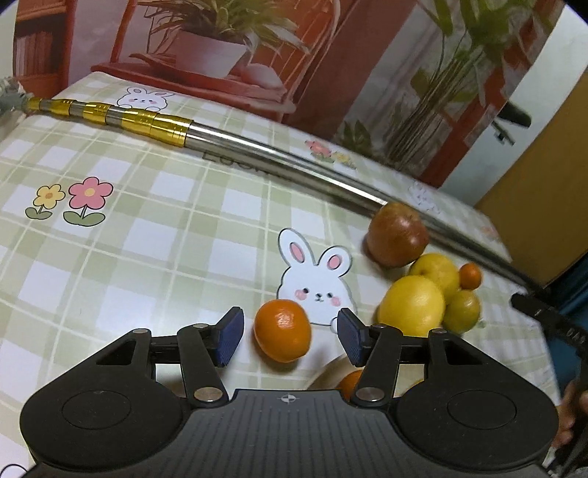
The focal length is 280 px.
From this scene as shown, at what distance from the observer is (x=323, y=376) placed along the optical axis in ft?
0.480

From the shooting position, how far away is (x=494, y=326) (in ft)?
0.981

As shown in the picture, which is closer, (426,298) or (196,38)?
(426,298)

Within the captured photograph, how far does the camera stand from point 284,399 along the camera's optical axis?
0.194 ft

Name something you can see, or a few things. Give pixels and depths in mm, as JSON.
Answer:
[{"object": "small orange", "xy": [470, 276], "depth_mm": 300}, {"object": "red apple", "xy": [397, 235], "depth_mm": 235}, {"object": "plate", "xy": [325, 373], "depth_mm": 147}]

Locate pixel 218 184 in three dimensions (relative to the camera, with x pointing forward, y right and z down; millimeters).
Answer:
(244, -65, -59)

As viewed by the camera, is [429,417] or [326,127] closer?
[429,417]

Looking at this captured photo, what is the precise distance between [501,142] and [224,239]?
1028mm

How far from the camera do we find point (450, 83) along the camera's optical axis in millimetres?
471

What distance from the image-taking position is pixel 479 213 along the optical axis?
1.802ft

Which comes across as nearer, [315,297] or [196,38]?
[315,297]

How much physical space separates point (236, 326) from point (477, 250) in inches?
15.67

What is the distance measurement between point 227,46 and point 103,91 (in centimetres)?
26.1

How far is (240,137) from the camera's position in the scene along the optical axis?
260 millimetres

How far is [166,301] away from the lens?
162mm

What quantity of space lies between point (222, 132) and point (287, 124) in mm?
364

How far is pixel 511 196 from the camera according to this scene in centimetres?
51.3

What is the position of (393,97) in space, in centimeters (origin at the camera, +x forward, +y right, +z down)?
(51.9, 23.8, -34.0)
